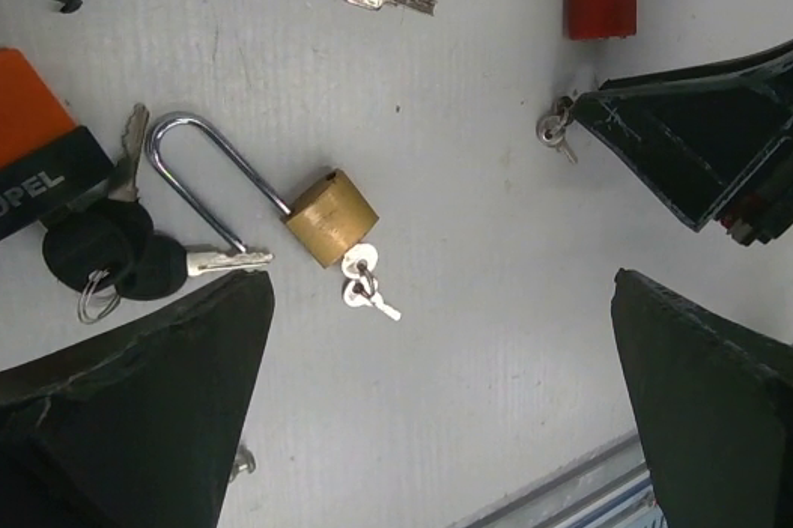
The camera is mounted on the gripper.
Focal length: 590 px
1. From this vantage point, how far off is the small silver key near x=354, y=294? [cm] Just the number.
25.1
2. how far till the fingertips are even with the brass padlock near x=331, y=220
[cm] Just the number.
5.7
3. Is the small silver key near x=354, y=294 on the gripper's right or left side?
left
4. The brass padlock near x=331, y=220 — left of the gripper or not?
Yes
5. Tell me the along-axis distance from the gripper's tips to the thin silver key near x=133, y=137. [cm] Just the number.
5.5
